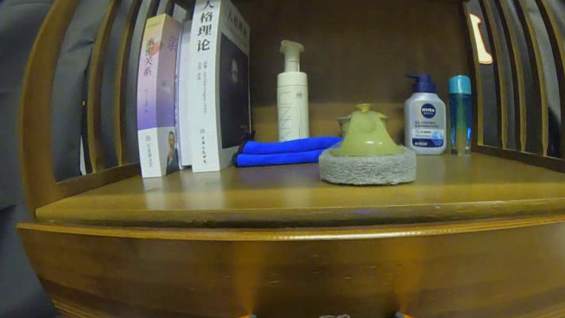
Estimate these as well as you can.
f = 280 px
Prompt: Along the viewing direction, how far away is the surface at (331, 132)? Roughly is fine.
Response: It's 47 cm away.

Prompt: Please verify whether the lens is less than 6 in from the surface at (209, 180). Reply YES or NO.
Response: NO

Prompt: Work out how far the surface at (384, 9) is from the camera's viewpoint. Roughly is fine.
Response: The surface at (384, 9) sits about 44 cm away.

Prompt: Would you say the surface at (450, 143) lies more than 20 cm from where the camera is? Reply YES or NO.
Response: YES

